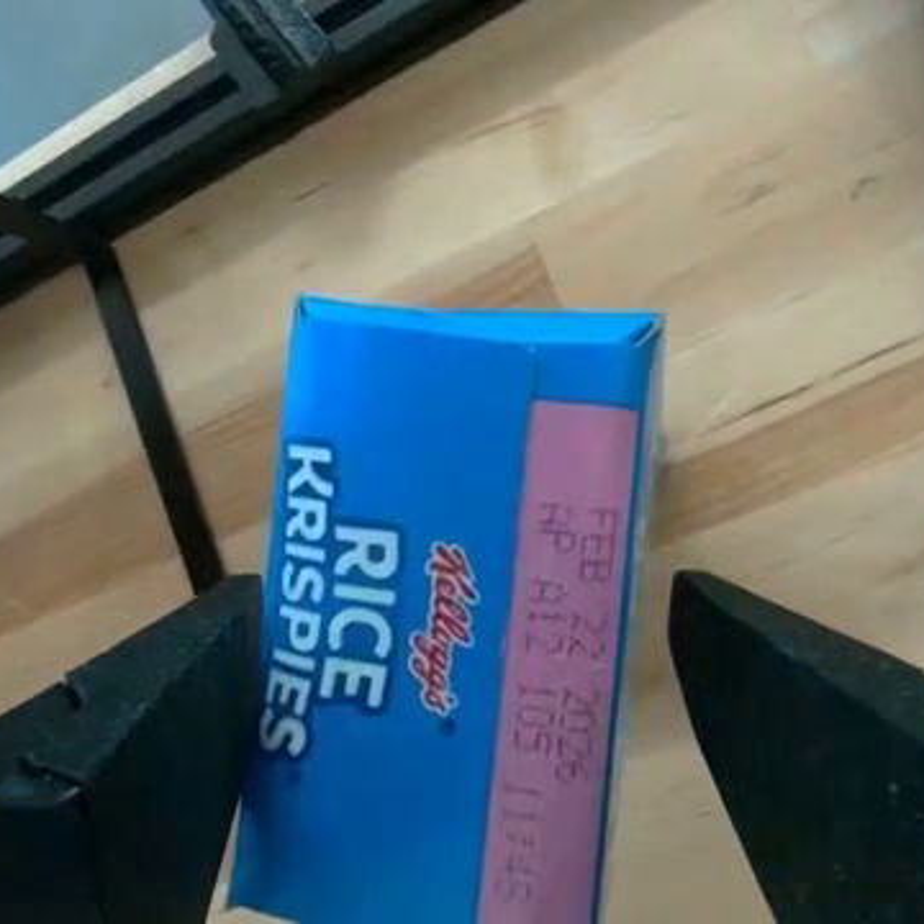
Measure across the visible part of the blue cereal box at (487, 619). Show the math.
Physical size ~ 3.8 cm
Opposite edges: (265, 595), (625, 634)
Apparent size = sqrt((625 - 265)**2 + (634 - 595)**2) = 362 px
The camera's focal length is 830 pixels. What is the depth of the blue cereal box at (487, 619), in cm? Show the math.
Distance from the camera = focal length * physical size / apparent size = 830 * 3.8 / 362 = 8.7 cm
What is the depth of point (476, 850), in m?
0.083
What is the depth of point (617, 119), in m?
0.206
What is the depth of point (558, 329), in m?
0.085
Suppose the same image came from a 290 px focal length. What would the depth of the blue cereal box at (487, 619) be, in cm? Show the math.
Distance from the camera = focal length * physical size / apparent size = 290 * 3.8 / 362 = 3.0 cm
